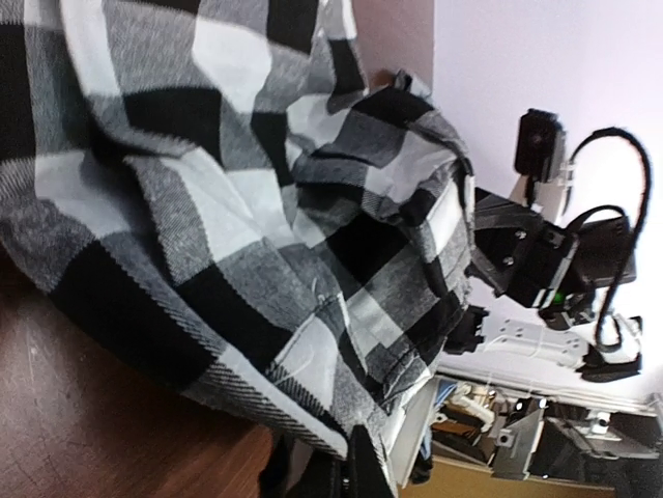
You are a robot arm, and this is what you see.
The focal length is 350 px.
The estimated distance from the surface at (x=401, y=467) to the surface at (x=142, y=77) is 0.907 metres.
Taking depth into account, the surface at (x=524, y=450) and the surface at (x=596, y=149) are 0.734 metres apart.
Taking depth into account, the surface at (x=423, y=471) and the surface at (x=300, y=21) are 0.911 metres apart.
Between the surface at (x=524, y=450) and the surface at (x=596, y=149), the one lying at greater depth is the surface at (x=524, y=450).
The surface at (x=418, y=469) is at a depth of 0.755 metres.
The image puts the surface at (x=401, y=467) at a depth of 0.757 metres.
